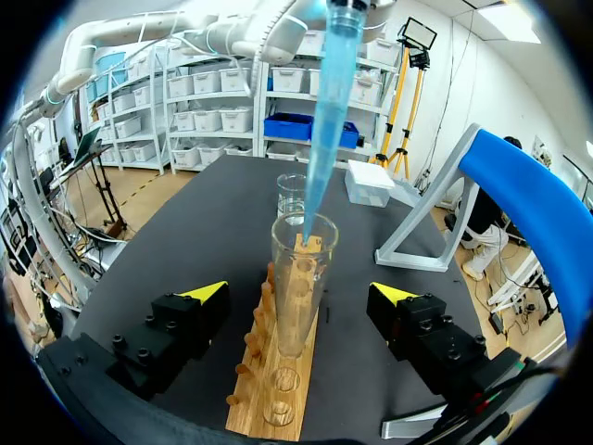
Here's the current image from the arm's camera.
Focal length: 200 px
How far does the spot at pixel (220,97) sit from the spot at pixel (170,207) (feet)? 7.2 ft
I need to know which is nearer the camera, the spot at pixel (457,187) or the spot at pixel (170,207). the spot at pixel (170,207)
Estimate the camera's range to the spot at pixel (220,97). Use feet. 6.3 ft
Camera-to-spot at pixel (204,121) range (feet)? 5.4 ft
